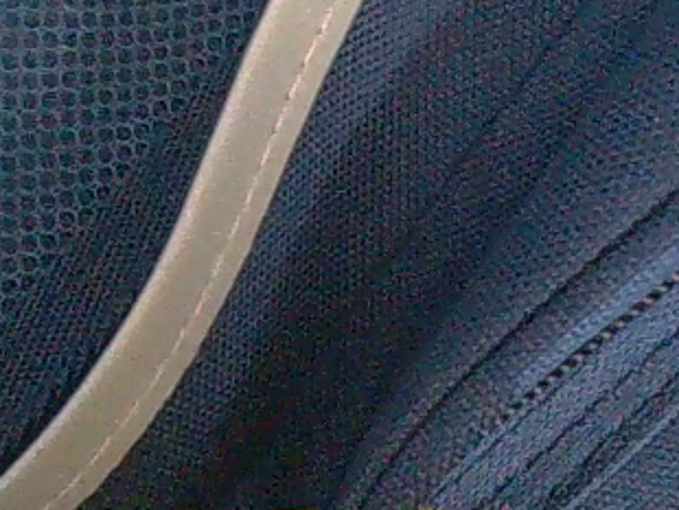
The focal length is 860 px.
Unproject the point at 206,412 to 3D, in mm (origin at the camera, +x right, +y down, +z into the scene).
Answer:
(-16, 19, 103)

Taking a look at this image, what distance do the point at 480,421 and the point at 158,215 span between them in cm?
4.7

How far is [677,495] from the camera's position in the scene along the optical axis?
0.099m

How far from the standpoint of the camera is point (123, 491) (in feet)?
0.333

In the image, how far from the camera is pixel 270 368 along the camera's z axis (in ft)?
0.336

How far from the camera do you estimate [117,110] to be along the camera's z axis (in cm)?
10.4

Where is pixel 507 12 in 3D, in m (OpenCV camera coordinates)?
(0.019, -0.027, 0.097)

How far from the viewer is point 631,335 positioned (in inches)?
3.12

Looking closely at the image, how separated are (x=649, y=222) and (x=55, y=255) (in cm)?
6.7

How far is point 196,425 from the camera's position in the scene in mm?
102

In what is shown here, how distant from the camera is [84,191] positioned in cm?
10.3

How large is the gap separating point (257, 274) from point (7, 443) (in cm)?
3.5

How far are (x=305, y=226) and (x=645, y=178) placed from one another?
1.51 inches

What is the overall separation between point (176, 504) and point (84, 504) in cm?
1.1

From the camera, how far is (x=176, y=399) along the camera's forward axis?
101 millimetres

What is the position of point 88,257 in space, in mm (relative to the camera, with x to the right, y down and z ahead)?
(-30, 0, 102)

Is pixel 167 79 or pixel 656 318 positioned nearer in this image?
pixel 656 318

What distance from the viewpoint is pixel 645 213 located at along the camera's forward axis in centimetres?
7.9
